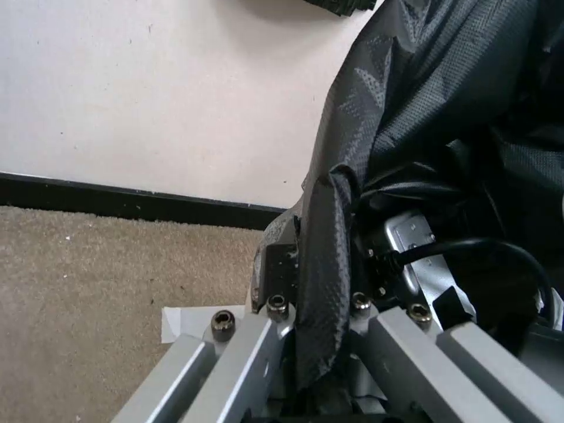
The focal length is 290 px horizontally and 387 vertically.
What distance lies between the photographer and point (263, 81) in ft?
1.612

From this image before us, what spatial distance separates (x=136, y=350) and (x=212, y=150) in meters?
0.288

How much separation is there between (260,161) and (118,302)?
0.318 m

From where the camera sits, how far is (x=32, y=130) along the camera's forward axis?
0.449m

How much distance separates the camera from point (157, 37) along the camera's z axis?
0.419 metres

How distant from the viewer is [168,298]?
51.4 centimetres

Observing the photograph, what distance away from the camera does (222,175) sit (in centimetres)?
58.3

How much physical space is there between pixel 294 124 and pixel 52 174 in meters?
0.437

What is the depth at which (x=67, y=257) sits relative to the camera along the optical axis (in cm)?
48.8

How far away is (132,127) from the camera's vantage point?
48.5 centimetres

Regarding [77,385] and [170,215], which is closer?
[77,385]

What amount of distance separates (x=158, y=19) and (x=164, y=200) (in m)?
0.260

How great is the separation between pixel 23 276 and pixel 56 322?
0.085 m

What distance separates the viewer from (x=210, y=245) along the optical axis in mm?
612

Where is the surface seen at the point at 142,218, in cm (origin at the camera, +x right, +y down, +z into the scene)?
(-28.5, 0.4, 58.1)

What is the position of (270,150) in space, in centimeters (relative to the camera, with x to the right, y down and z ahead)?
(-2.3, -9.8, 57.3)

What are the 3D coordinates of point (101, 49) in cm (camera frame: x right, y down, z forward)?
(-26.2, -18.2, 41.0)

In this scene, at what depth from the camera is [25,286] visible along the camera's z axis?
0.440 m

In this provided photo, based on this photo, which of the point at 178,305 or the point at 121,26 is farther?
the point at 178,305

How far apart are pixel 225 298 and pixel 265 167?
21.3cm
